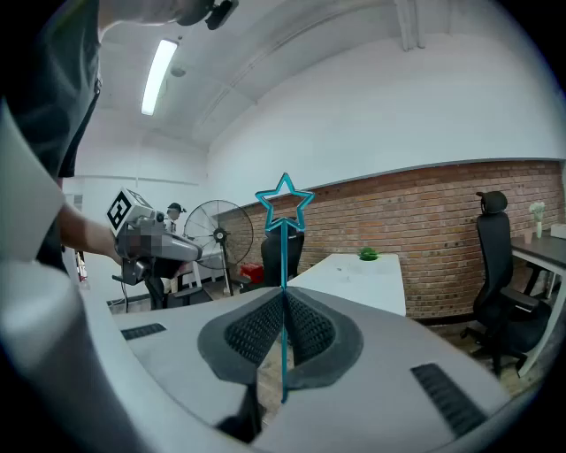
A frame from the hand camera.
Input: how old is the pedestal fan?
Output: Can't tell its age from the photo.
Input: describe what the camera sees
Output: A gripper with dark textured fingers holds a teal star-topped stick in a room with a white table, office chairs, a large fan and a person's arm at the left with another handheld device.
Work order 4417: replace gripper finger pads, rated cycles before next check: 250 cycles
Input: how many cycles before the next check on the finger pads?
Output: 250 cycles
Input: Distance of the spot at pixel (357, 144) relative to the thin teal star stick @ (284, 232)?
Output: 1292 mm or so.
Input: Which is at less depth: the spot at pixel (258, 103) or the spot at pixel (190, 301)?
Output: The spot at pixel (190, 301) is nearer.
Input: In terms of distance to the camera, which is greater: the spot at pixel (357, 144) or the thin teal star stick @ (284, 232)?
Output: The spot at pixel (357, 144) is farther.
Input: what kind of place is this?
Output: It's an indoor office or workshop room with white walls and a brick lower section.
